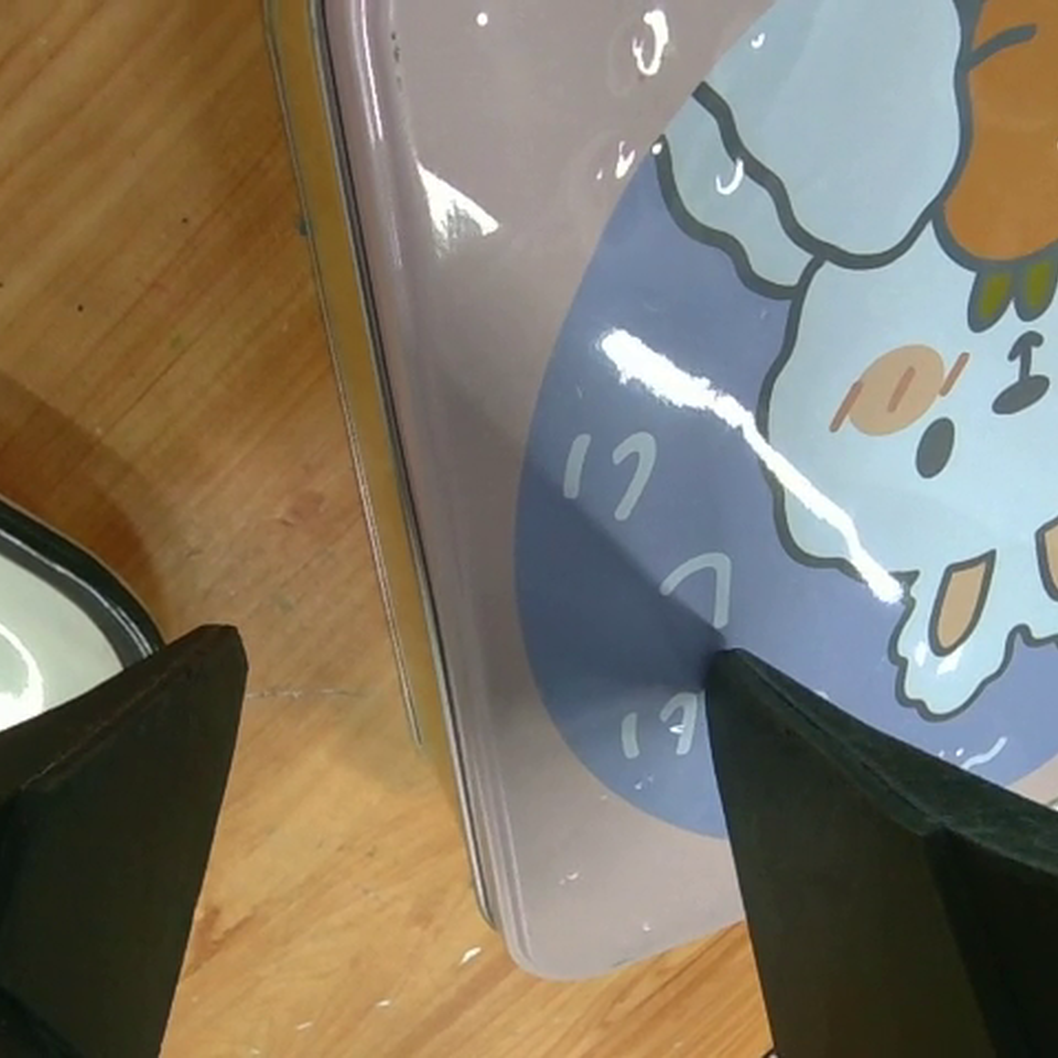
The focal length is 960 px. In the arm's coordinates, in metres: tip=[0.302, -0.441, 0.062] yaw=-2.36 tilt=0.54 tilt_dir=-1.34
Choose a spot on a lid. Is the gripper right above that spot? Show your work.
Lid: at (882, 362)
Going straight down, the gripper lands at: (470, 656)
Offset right in the image ≈ 0.055 m
Offset up in the image ≈ 0.047 m
Image right, in the arm's axes = (cos(yaw), sin(yaw)) = (cos(-2.36), sin(-2.36)) = (-0.710, -0.704)
Image up, in the arm's axes = (-sin(yaw), cos(yaw)) = (0.704, -0.710)
Move = offset right · image right + offset up · image up = 0.055 · (-0.710, -0.704) + 0.047 · (0.704, -0.710) = (-0.006, -0.072) m
Target = tip + move = (0.302, -0.441) + (-0.006, -0.072) = (0.296, -0.513) m
Length of the move = √((-0.006)² + (-0.072)²) = 0.072 m
Lined up (within 0.02 m)? 0.072 ≥ 0.02, so no
